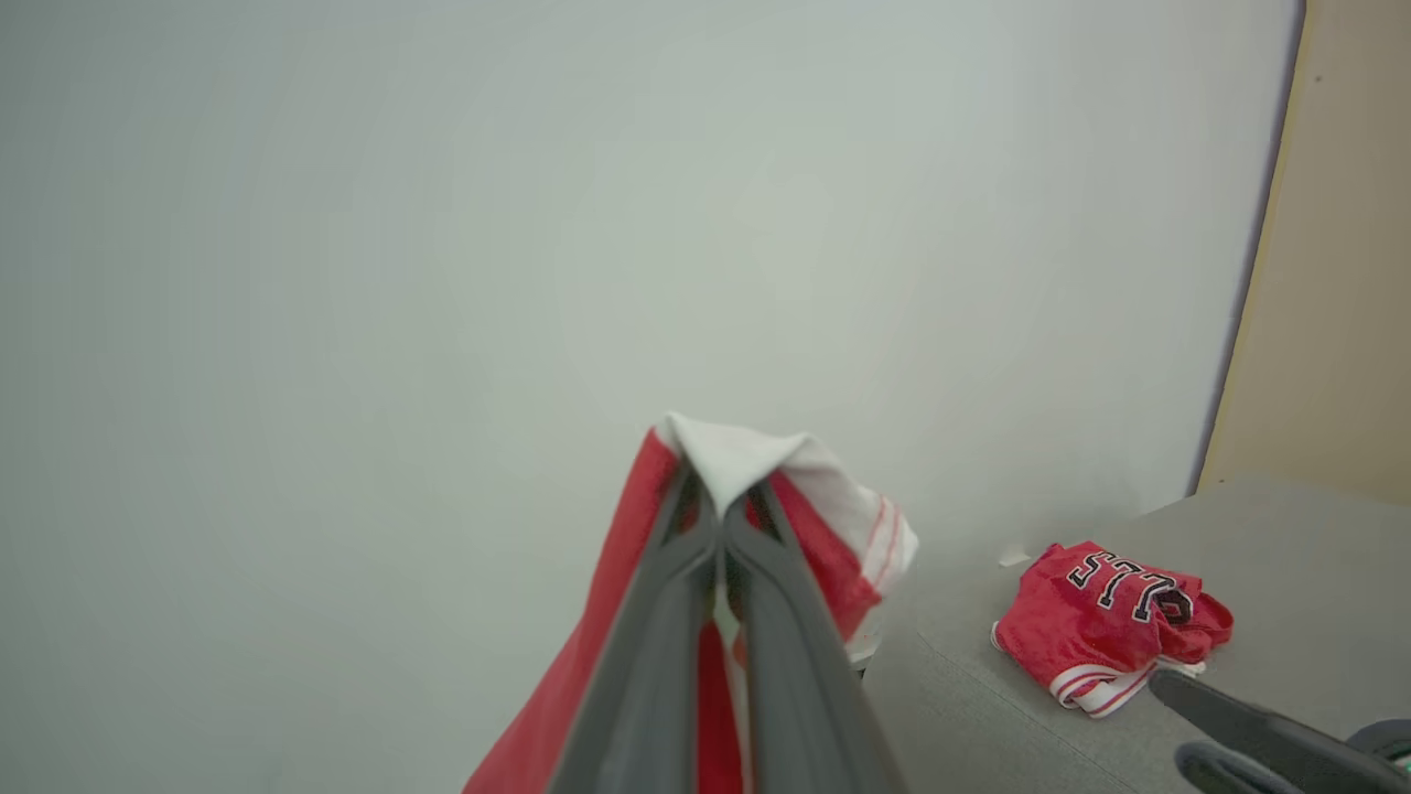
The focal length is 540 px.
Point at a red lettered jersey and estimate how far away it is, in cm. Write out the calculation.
Position in the image: (1109, 615)
Edges: (1050, 692), (1159, 569)
Apparent size = √((1159 - 1050)² + (692 - 569)²) = 164 px
True size ≈ 14.7 cm
Distance = focal length × true size / apparent size = 540 × 14.7 / 164 = 48.4 cm
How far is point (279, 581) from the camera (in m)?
0.490
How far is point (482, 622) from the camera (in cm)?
59.5
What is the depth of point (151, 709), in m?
0.459
